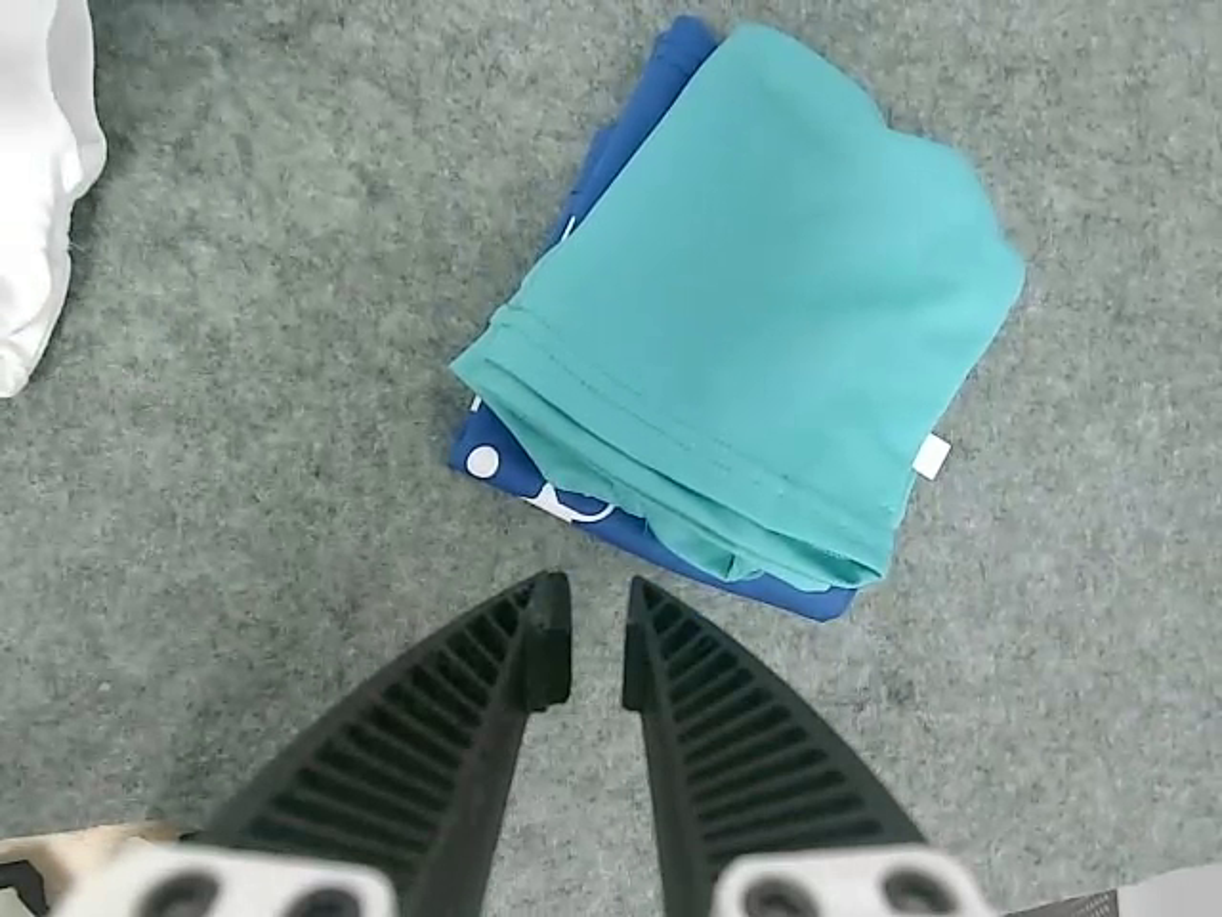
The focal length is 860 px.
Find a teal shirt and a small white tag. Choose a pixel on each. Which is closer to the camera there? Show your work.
Teal shirt: pixel (732, 362), depth ~ 27.2 cm
Small white tag: pixel (927, 463), depth ~ 30.1 cm
Compare the depths: 27.2 < 30.1
Closer: teal shirt
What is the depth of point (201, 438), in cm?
26.3
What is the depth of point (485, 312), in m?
0.288
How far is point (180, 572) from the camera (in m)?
0.262
